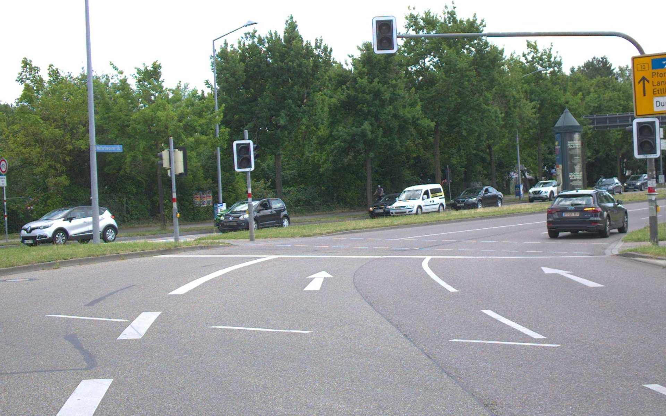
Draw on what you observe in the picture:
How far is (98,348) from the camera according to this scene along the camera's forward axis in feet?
38.9

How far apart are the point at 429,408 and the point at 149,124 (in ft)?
156

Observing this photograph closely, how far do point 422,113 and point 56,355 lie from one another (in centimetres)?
6269

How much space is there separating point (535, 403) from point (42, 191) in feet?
167

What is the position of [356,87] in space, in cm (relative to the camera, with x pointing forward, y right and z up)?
(7063, 151, 689)

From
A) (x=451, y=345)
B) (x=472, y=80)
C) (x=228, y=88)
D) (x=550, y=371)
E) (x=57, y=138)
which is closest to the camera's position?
(x=550, y=371)

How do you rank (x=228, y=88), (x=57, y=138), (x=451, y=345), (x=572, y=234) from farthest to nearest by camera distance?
(x=228, y=88) → (x=57, y=138) → (x=572, y=234) → (x=451, y=345)

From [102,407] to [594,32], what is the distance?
23.6 meters

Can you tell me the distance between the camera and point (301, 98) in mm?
62211

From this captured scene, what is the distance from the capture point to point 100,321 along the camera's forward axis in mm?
14549

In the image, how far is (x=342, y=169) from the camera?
78622 mm

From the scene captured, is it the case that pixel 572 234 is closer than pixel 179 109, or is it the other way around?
pixel 572 234

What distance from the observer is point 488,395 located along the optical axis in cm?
863

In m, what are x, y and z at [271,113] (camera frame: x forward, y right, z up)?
(62.69, -3.11, 4.72)

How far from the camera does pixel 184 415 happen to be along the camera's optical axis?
8094 mm

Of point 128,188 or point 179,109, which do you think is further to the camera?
point 128,188

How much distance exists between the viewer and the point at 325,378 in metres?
9.74

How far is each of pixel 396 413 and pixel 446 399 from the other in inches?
25.3

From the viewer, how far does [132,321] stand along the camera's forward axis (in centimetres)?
1442

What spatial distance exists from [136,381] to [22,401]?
110 cm

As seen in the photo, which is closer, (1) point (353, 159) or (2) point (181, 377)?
(2) point (181, 377)

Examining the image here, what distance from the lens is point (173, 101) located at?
180ft

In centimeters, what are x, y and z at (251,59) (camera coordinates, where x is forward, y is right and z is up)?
(6421, -429, 777)
